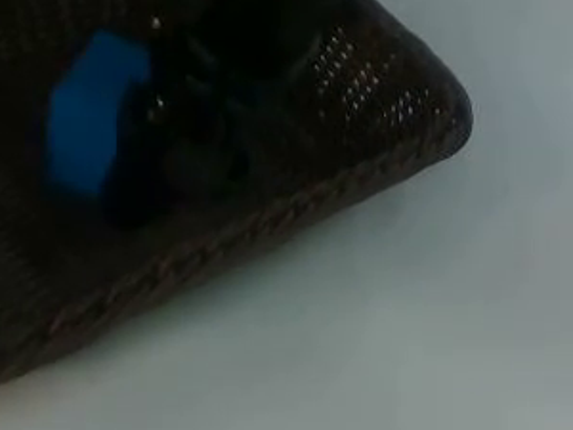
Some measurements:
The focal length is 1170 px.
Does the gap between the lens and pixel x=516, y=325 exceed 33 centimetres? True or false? true
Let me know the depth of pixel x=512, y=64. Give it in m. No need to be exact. Approximately 0.66 metres.
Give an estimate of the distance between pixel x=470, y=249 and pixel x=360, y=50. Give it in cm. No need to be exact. My estimate is 11 centimetres.
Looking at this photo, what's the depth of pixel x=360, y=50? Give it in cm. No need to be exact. Roughly 56 centimetres from the viewpoint.
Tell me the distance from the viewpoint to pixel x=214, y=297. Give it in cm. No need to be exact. The depth is 51 centimetres.
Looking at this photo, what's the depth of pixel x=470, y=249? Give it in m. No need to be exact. Maybe 0.56 metres.
